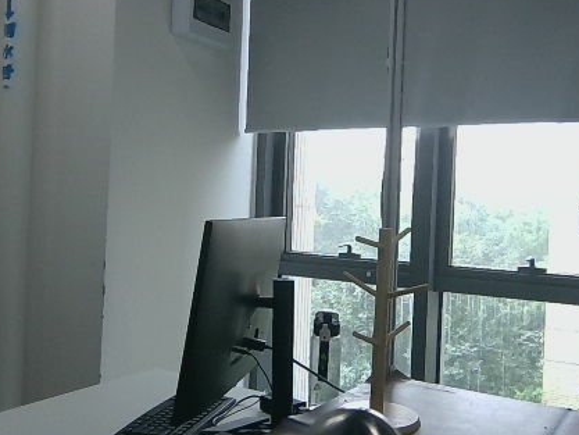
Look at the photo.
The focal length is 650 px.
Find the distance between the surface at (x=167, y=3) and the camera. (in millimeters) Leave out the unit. 2807
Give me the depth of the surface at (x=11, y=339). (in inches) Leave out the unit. 102.6
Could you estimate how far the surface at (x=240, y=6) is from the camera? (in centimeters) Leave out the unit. 327.6
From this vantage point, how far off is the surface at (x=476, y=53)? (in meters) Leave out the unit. 2.668
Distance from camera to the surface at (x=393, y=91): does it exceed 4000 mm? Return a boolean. False
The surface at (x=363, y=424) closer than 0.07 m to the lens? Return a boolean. False
